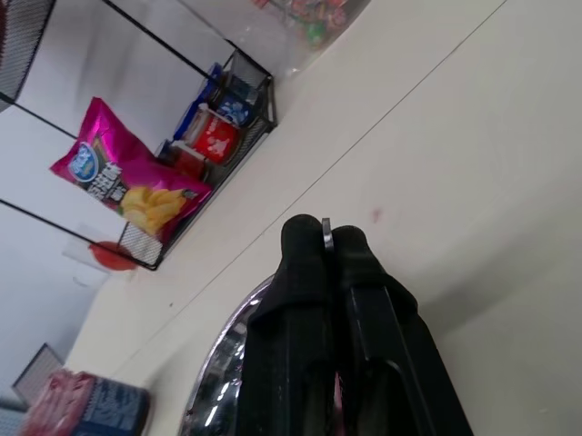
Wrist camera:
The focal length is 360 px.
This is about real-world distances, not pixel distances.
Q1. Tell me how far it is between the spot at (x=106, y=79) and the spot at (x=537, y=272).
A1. Straight line: 26.8 inches.

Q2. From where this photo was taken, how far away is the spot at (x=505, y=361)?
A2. It's about 4.2 inches away.

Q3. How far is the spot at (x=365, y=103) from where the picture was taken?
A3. Maybe 10.9 inches.

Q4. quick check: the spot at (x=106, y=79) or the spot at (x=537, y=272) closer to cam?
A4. The closer one is the spot at (x=537, y=272).

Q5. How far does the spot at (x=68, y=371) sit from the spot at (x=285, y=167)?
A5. 9.8 inches

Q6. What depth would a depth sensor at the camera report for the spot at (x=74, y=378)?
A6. 11.0 inches from the camera.

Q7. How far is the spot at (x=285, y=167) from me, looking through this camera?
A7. Approximately 13.4 inches.

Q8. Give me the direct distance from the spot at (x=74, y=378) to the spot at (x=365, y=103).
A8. The distance is about 12.4 inches.

